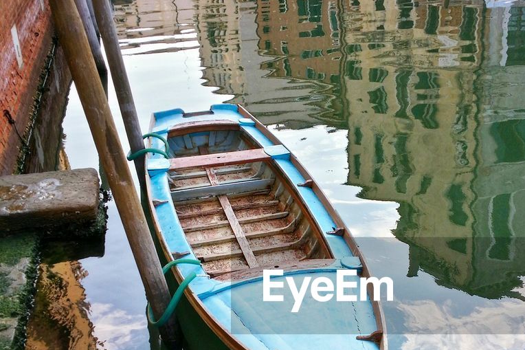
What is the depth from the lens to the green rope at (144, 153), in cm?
655.9
